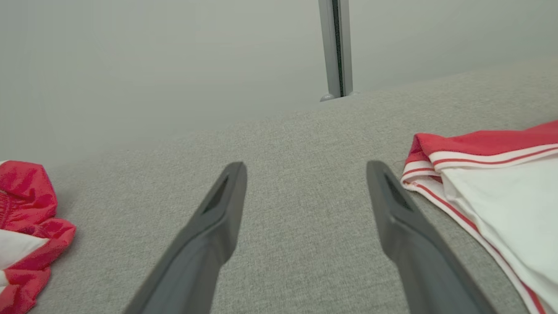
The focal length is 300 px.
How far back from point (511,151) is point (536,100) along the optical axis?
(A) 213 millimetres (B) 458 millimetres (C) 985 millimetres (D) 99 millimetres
(D) 99 millimetres

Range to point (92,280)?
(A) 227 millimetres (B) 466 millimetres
(A) 227 millimetres

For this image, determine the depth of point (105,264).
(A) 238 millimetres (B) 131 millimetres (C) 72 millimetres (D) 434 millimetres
(A) 238 millimetres

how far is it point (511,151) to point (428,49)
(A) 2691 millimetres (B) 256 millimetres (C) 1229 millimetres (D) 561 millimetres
(D) 561 millimetres

